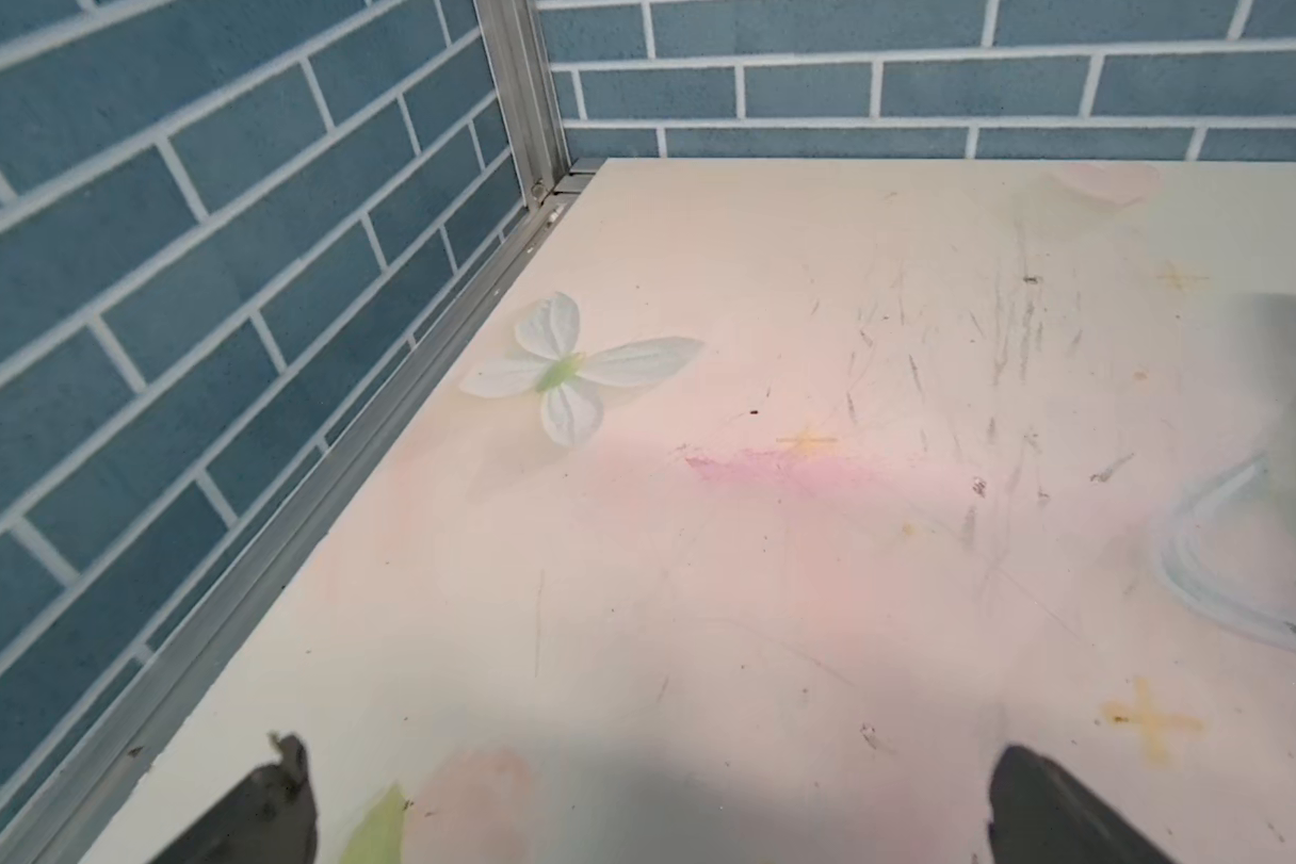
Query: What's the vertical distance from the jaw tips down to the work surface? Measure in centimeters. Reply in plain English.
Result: The tool tip's height over the work surface is 11.0 centimetres.
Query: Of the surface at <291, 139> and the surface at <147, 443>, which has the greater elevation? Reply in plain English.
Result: The one that's higher is the surface at <291, 139>.
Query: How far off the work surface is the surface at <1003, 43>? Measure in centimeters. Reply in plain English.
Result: Relative to the work surface, the height of the surface at <1003, 43> is 5.5 centimetres.
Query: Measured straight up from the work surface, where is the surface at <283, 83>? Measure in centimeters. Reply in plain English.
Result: Relative to the work surface, the height of the surface at <283, 83> is 11.1 centimetres.
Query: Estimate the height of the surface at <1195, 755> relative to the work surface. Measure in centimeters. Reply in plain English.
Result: Measured up from the work surface, the surface at <1195, 755> is at 0.0 centimetres.
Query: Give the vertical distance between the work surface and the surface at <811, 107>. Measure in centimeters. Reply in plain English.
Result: Measured up from the work surface, the surface at <811, 107> is at 2.1 centimetres.
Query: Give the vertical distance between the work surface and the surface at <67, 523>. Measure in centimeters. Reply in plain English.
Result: The surface at <67, 523> is 2.1 centimetres above the work surface.
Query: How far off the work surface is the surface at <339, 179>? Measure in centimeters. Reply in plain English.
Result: Measured up from the work surface, the surface at <339, 179> is at 5.6 centimetres.
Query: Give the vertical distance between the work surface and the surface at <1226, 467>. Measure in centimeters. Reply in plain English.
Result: The surface at <1226, 467> is 0.0 centimetres above the work surface.
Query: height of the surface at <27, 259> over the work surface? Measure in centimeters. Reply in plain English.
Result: The surface at <27, 259> is 10.6 centimetres above the work surface.
